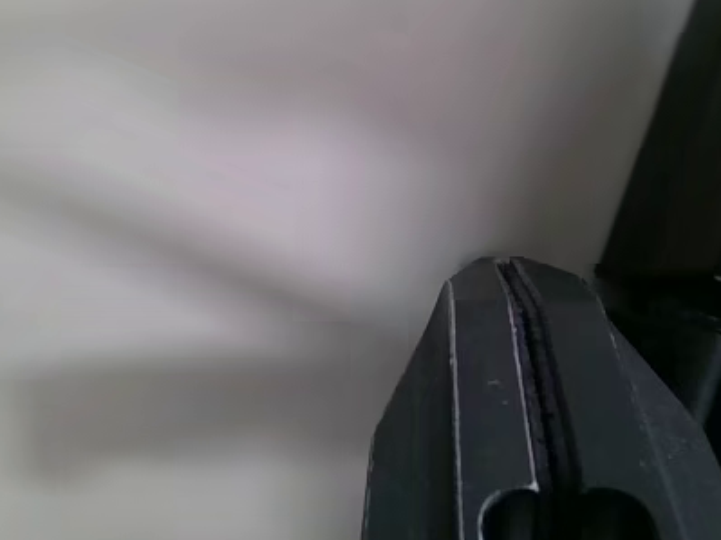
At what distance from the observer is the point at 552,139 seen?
10.8cm

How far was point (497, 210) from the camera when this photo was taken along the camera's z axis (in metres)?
0.106

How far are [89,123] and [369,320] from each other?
46 mm

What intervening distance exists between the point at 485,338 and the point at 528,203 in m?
0.041

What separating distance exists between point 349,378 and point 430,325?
0.027m

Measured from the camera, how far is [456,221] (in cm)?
10.5

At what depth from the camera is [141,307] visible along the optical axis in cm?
9.7

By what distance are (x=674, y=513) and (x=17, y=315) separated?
3.15 inches

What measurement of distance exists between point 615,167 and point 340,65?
0.045 meters

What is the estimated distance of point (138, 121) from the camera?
0.317 ft

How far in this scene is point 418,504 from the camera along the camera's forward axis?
0.197ft

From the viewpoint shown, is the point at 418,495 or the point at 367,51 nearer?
the point at 418,495

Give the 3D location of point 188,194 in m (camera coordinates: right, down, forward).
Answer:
(-0.023, -0.010, 0.098)

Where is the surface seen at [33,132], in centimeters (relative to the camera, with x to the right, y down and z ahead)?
(-4.3, -1.8, 9.4)

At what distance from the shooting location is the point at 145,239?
0.318 ft

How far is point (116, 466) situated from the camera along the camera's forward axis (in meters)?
0.097

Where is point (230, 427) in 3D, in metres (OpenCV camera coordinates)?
(-0.018, 0.021, 0.099)

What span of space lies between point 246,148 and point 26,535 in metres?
0.058

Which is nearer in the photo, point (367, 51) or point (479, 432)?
point (479, 432)

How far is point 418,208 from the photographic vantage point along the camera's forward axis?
0.341 ft
